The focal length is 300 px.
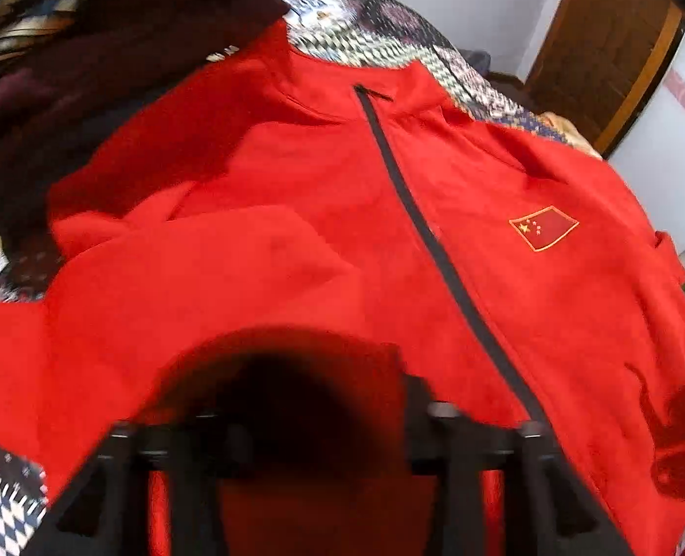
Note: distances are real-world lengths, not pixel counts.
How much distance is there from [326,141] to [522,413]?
0.700 ft

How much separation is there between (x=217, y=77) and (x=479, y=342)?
0.218m

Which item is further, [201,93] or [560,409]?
[201,93]

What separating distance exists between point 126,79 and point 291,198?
12.9 centimetres

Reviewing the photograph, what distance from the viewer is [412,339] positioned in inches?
5.70

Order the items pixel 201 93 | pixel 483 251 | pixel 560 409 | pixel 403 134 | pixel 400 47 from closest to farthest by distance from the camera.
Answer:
pixel 560 409 → pixel 201 93 → pixel 483 251 → pixel 403 134 → pixel 400 47

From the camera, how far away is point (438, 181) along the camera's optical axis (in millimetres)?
217

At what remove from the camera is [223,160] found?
0.185 m

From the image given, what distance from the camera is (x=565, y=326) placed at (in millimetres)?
146

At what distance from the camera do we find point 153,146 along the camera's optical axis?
0.146 meters

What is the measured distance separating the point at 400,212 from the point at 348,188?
0.124 feet

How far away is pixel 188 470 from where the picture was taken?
0.052 m

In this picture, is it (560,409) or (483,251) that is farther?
(483,251)

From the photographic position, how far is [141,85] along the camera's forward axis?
115mm

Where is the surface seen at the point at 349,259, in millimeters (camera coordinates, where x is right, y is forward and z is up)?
(4, 167, 10)

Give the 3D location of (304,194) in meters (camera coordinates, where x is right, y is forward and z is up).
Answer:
(-0.024, 0.188, 0.054)

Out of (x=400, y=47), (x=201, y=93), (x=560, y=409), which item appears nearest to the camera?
(x=560, y=409)

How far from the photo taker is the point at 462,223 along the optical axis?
19.9 centimetres

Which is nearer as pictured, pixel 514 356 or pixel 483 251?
pixel 514 356

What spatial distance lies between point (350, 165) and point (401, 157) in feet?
0.147

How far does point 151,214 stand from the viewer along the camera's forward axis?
16.3cm

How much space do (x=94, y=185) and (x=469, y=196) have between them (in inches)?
10.49

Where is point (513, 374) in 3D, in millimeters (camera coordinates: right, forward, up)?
(89, 132, -50)
